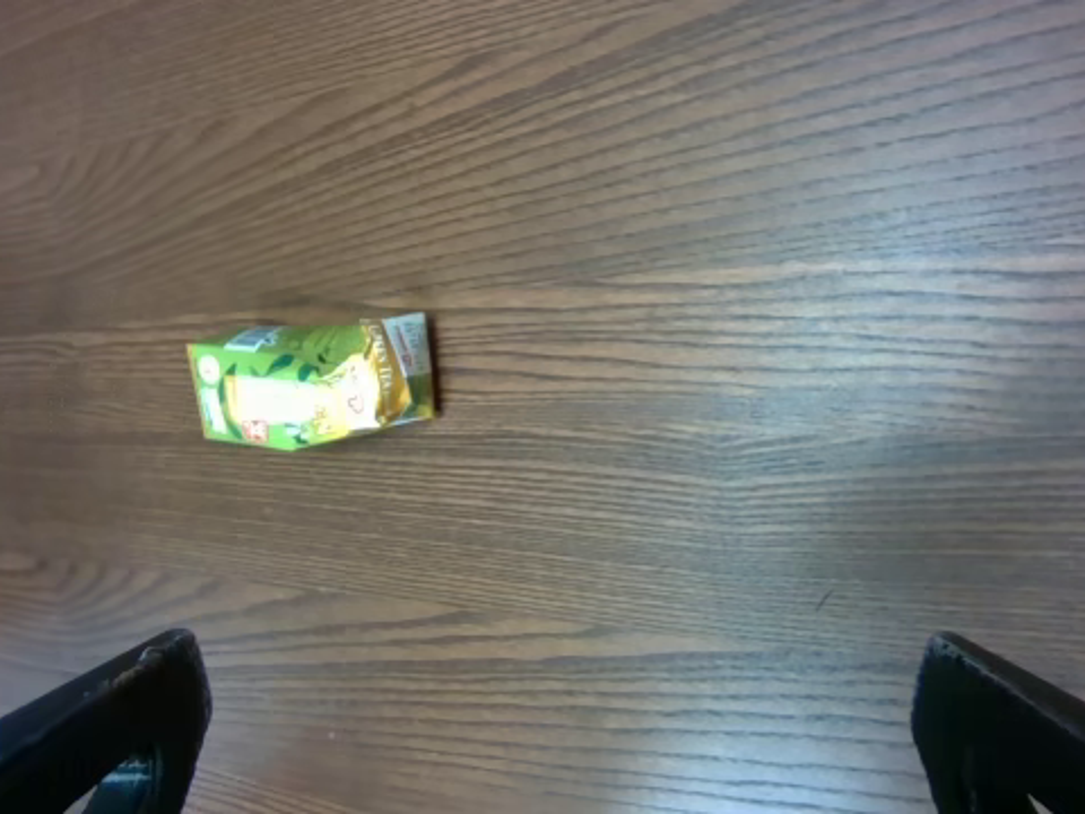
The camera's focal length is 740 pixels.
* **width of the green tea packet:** 63 mm
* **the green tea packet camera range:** 354 mm
